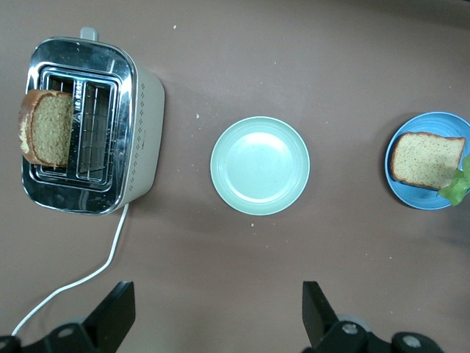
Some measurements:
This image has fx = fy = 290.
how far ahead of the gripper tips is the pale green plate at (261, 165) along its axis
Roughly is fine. 43 centimetres
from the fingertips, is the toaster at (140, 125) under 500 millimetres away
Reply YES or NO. YES
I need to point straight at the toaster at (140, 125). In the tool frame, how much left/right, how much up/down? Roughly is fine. left 14 centimetres, up 12 centimetres
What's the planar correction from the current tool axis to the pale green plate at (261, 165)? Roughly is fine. right 6 centimetres, up 5 centimetres
